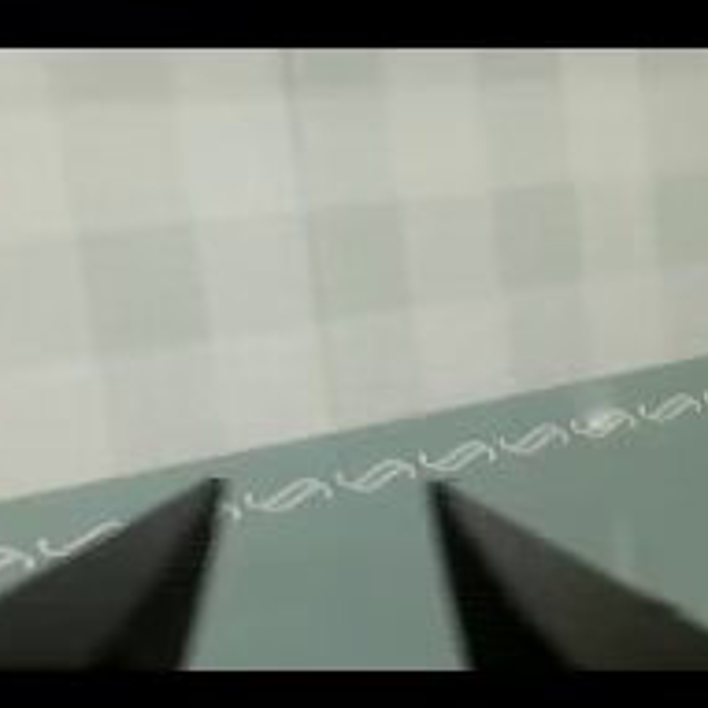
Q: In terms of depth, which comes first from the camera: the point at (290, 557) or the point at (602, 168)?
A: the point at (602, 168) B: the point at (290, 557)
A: B: the point at (290, 557)
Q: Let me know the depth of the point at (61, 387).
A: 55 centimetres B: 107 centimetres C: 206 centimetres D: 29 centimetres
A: D: 29 centimetres
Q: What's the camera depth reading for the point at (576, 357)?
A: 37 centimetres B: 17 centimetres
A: A: 37 centimetres
